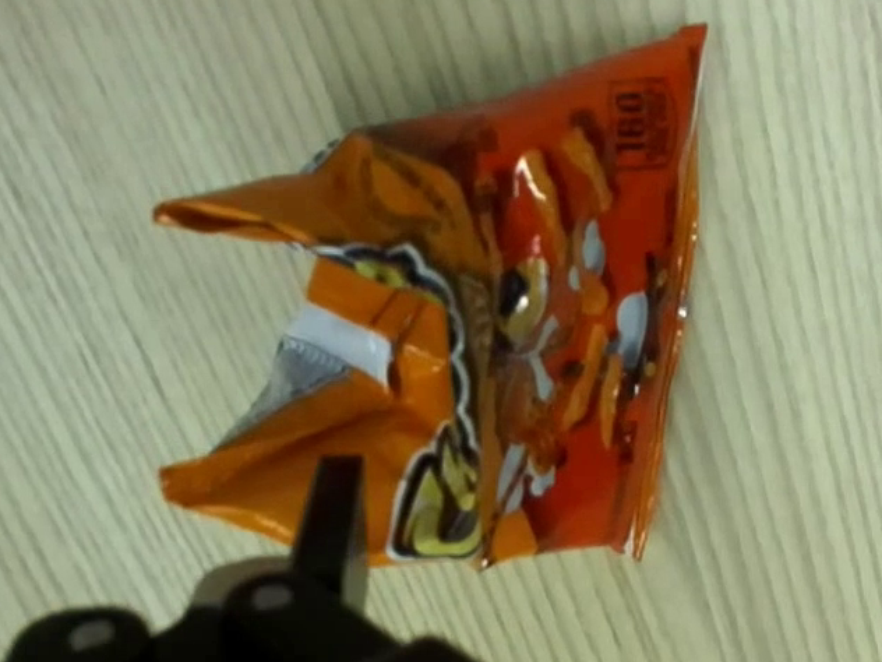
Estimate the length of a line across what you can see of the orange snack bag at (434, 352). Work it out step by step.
True size ≈ 8.0 cm
Endpoints: (430, 116), (439, 557)
Size in pixels = sqrt((439 - 430)^2 + (557 - 116)^2) = 441 px
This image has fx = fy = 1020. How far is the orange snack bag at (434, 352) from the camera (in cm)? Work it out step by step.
Depth = focal length * true size / size in pixels = 1020 * 8.0 / 441 = 18.5 cm
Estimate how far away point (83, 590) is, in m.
0.27
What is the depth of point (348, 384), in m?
0.20
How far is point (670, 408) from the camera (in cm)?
24.5
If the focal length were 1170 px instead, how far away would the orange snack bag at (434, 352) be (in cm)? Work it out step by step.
Depth = focal length * true size / size in pixels = 1170 * 8.0 / 441 = 21.2 cm
